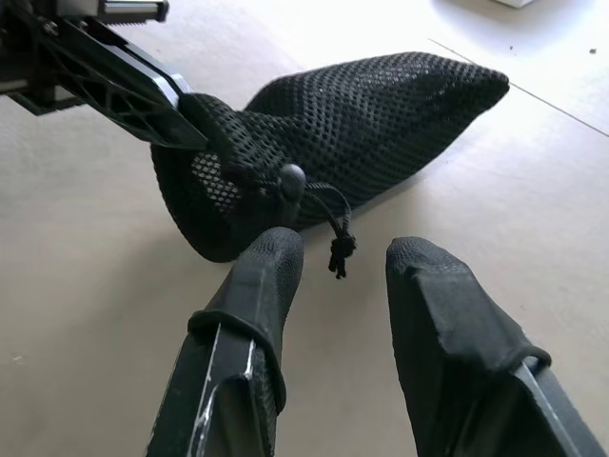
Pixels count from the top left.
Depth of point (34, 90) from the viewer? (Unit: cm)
approx. 15.8 cm
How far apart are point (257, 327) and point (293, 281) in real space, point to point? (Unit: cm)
approx. 2.8 cm
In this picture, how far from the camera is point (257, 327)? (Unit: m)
approx. 0.060 m
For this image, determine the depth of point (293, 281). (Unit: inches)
approx. 3.4 in
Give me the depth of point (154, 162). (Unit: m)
approx. 0.166 m
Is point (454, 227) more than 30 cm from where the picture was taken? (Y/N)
N
